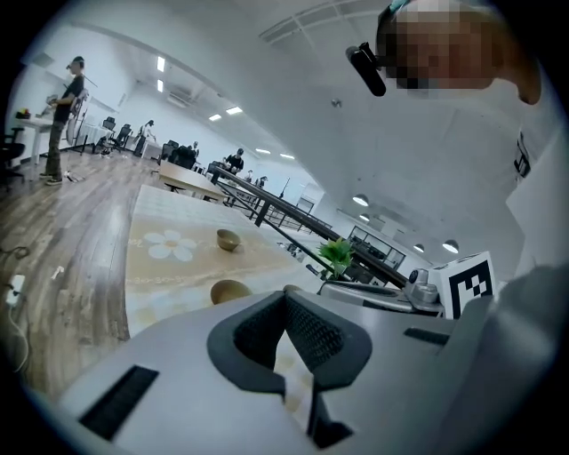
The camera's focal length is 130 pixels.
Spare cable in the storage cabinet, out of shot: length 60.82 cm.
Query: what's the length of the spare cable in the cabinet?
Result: The spare cable is 60.82 cm long.
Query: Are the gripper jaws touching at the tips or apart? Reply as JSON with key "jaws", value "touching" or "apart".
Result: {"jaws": "apart"}
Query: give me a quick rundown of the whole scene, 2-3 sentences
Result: Fisheye view over a gripper with dark textured jaws, facing a table with a floral cloth, bowls and a green plant nearby. Behind it is a big white-walled room with desks, chairs and a few people, one standing at the left. A person with a blurred face and a head-mounted device leans in at the top right.
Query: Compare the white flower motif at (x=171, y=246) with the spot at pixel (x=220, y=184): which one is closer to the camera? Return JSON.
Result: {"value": "white flower motif at (x=171, y=246)"}
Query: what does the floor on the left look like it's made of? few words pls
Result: Wood or wood-look planks
